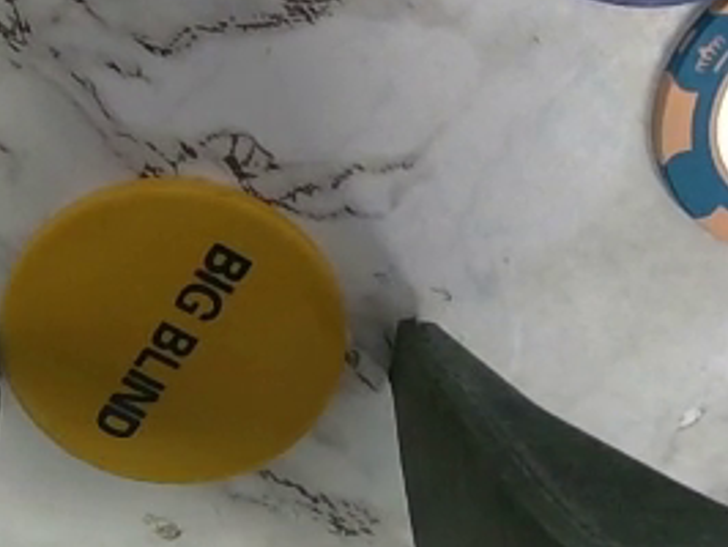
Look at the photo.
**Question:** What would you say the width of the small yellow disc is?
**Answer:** about 47 mm

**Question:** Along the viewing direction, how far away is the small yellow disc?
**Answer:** about 142 mm

